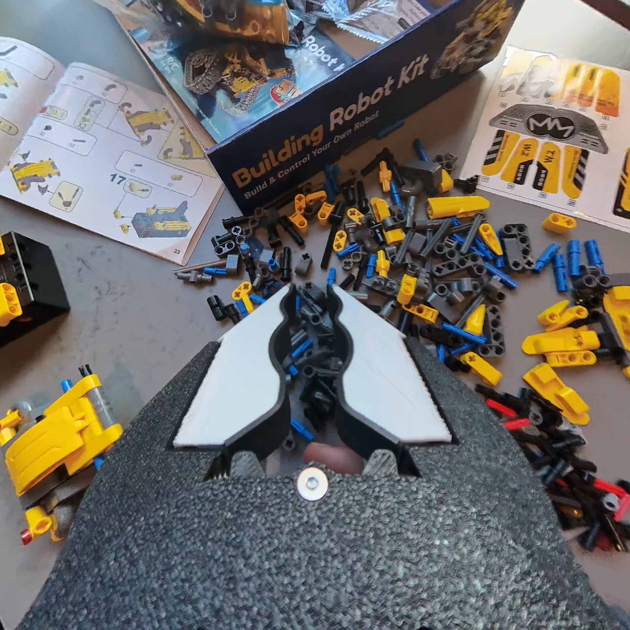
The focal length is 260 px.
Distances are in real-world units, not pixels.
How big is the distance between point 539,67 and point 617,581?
1.096 ft

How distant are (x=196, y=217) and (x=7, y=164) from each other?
164 mm

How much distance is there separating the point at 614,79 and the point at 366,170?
0.643 ft

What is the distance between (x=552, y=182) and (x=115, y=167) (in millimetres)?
323

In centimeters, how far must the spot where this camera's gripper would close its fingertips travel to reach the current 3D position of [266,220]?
7.3

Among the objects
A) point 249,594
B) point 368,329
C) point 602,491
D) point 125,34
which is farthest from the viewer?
point 125,34

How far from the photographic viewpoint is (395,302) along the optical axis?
16.8 centimetres

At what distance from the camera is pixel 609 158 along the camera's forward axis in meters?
0.183

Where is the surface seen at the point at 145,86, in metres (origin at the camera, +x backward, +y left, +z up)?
(-0.226, 0.145, 0.195)

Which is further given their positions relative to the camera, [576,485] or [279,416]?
[576,485]

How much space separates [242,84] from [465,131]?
6.91 inches

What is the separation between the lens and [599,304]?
15.8cm

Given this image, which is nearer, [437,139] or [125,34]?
[437,139]

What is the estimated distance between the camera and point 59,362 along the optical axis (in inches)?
7.22

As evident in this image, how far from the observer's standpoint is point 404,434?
0.213ft

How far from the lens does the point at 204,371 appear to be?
0.082 metres

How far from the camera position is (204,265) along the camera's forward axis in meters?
0.185

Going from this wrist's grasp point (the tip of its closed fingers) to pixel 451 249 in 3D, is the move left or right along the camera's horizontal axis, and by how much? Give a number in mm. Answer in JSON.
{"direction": "right", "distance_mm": 89}

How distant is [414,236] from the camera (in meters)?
0.176

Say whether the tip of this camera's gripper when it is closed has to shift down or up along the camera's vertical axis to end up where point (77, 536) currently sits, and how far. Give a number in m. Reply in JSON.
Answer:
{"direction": "down", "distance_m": 0.054}

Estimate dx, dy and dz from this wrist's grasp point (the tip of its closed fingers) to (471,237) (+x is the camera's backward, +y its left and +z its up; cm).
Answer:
(-1.7, -10.1, 3.6)

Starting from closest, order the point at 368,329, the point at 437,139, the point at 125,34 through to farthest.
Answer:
1. the point at 368,329
2. the point at 437,139
3. the point at 125,34

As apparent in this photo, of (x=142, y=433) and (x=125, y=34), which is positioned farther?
(x=125, y=34)

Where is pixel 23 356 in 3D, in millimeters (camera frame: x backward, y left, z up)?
(-186, 205, -29)

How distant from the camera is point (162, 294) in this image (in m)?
0.188

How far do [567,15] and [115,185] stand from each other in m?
0.380

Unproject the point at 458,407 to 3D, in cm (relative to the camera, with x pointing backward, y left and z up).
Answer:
(-7.2, -3.9, -2.5)
